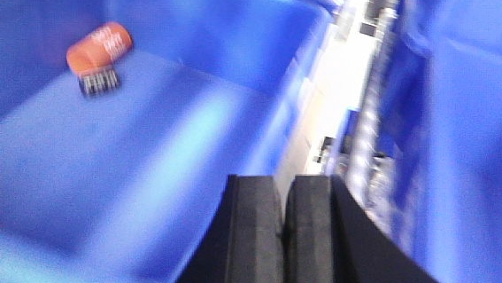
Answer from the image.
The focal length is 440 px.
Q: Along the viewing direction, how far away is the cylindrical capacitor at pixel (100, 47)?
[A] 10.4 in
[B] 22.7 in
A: [B]
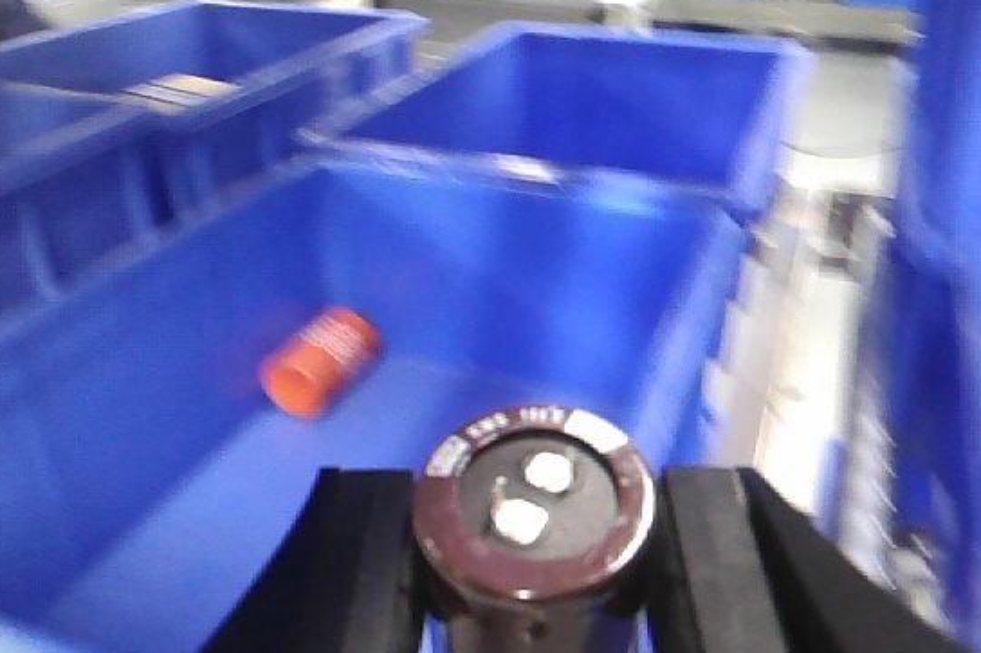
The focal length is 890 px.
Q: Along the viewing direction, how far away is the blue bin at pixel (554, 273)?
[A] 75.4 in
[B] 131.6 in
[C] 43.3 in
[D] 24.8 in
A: [D]
